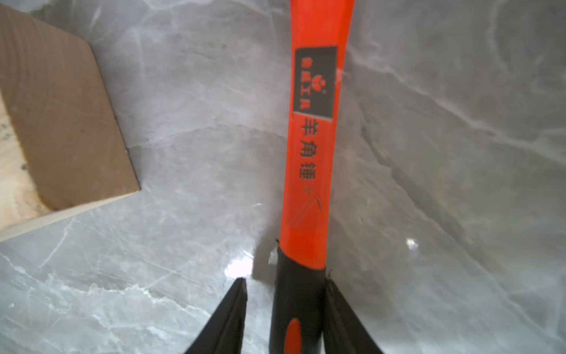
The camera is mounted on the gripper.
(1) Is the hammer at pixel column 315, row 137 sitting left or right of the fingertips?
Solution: right
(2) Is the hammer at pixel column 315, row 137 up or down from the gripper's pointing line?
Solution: up
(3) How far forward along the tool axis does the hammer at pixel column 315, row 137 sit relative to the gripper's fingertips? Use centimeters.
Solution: 0.7
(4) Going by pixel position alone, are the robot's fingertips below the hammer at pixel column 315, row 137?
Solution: yes
